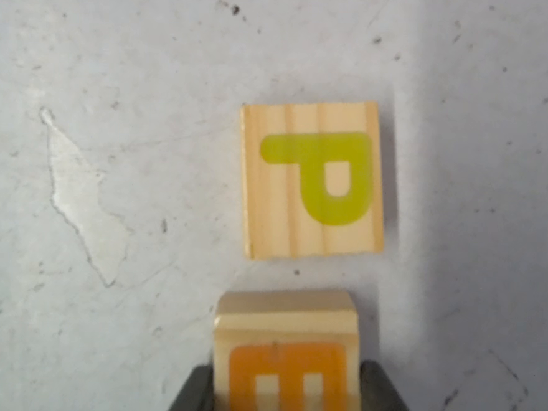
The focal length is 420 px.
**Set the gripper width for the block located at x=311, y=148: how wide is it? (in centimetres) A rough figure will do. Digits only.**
3

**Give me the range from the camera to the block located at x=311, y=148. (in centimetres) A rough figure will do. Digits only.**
9

